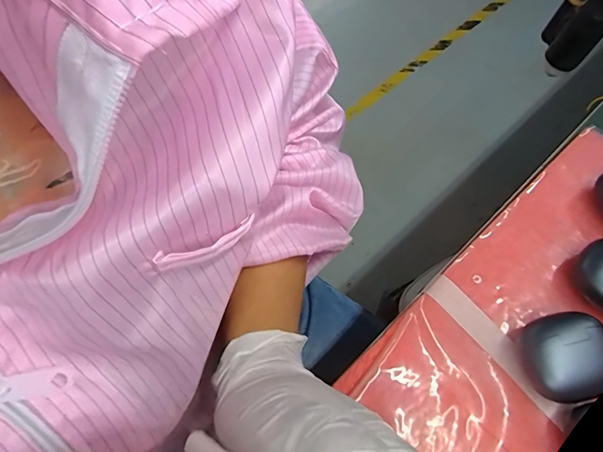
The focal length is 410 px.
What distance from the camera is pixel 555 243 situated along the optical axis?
0.29 metres

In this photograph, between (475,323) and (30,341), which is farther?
(475,323)

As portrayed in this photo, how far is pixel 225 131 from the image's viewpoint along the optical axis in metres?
0.15

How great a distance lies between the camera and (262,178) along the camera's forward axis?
15.5cm

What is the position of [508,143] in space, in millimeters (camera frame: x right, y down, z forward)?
(1166, -468, 2214)

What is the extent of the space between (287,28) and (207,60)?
0.03 meters

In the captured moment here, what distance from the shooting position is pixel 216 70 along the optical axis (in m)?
0.16

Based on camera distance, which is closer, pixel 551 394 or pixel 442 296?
pixel 551 394

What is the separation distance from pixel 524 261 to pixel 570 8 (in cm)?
27.6

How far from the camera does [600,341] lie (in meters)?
0.23

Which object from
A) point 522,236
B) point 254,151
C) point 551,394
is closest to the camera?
point 254,151

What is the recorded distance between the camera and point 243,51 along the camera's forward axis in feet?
0.52

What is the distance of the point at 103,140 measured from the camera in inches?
4.05

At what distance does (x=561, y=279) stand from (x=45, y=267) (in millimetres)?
301

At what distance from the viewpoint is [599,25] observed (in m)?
0.35

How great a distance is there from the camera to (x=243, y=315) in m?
0.22

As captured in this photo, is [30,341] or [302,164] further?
[302,164]

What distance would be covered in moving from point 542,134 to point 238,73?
2331 mm

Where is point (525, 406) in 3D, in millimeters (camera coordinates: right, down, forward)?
(139, 112, 243)

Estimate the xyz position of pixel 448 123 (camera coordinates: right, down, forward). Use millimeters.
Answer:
(932, -652, 2508)

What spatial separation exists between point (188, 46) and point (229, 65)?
0.051 feet

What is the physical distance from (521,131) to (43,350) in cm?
247.3

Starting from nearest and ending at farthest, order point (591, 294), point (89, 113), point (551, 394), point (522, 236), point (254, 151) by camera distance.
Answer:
point (89, 113) → point (254, 151) → point (551, 394) → point (591, 294) → point (522, 236)
